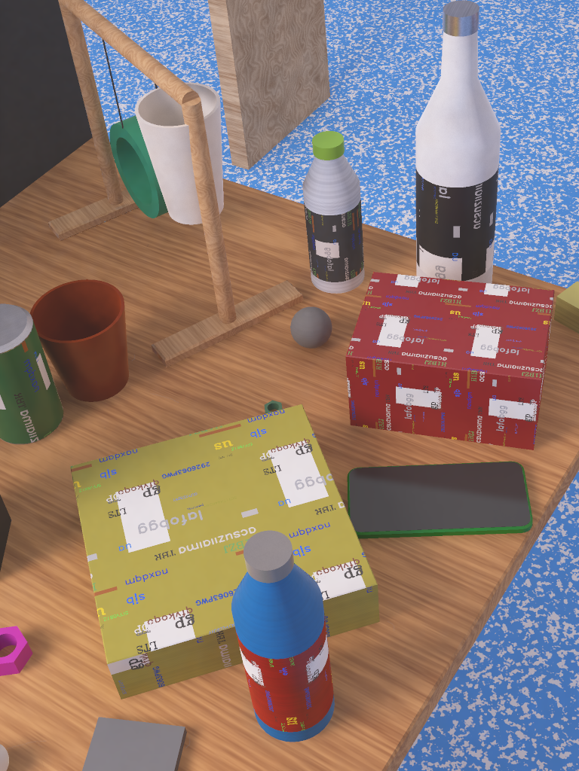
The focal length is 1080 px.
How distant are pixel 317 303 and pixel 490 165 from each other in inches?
9.23

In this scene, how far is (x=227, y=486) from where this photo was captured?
0.876 meters

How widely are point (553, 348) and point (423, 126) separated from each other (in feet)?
0.808

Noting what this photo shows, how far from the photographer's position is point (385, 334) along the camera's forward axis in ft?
3.064

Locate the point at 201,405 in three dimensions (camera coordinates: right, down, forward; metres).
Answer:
(-0.083, 0.019, 1.017)

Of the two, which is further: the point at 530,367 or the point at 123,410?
the point at 123,410

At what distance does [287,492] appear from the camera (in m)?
0.867

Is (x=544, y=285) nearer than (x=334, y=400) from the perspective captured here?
No

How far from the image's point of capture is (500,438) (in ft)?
3.091

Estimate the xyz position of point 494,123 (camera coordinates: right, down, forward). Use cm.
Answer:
(18.1, -23.2, 95.4)

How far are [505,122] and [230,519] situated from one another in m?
2.184

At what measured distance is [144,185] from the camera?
3.859ft

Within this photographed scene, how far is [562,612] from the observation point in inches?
69.44

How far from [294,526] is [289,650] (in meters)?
0.167

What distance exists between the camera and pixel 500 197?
8.433 feet

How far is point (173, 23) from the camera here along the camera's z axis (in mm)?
3349

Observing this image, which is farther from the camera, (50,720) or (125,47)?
(125,47)
